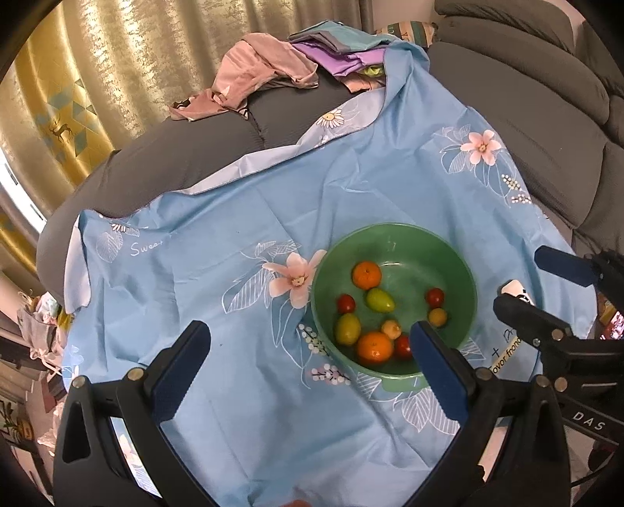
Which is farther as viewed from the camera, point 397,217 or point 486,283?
point 397,217

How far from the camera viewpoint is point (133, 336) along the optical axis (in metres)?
0.34

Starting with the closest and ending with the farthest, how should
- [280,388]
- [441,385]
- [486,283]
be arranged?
[441,385] → [280,388] → [486,283]

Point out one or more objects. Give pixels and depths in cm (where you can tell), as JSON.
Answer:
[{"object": "green bowl", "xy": [390, 230], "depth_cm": 31.9}, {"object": "grey sofa", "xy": [546, 129]}, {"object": "blue floral cloth", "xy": [234, 273], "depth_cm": 39.5}]

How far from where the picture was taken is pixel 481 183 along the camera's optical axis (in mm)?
449

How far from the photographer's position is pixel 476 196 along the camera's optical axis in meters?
0.44

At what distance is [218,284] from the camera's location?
1.258 ft

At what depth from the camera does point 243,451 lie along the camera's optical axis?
234 millimetres

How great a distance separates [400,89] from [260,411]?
2.488 feet

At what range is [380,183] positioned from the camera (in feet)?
1.59

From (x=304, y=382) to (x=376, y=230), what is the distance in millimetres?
228

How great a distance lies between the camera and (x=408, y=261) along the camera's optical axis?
13.29 inches

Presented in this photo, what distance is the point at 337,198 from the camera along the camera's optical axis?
0.45 meters

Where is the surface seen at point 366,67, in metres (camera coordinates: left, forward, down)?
(-0.136, 0.458, -0.477)

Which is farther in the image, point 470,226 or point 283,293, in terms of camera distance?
point 470,226

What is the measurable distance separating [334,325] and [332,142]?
0.44 meters

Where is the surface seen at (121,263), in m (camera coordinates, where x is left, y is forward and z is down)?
(0.447, 0.427, 0.020)

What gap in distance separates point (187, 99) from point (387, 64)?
21.29 inches
